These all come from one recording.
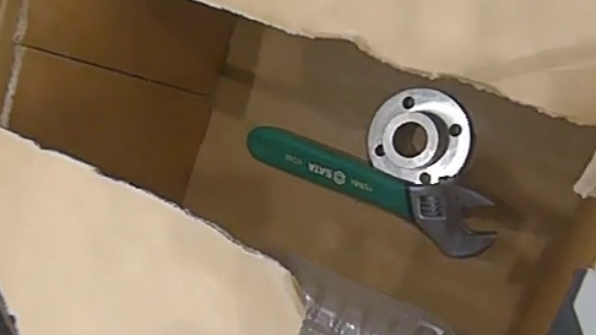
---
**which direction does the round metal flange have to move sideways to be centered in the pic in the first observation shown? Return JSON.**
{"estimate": "left"}

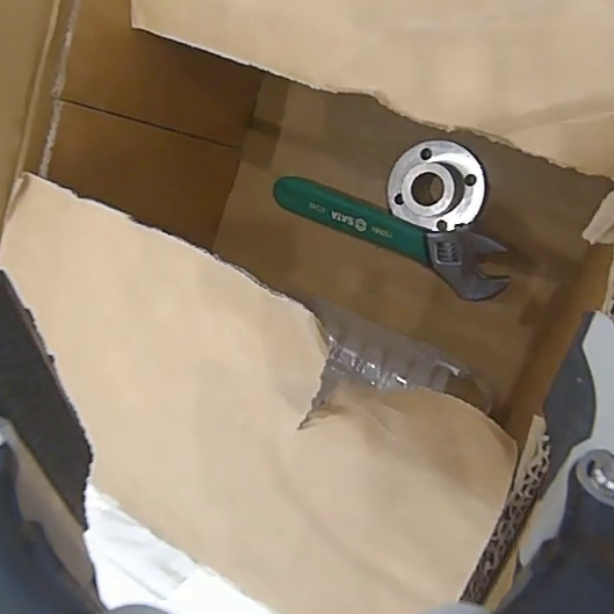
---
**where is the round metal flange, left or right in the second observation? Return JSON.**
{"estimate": "right"}

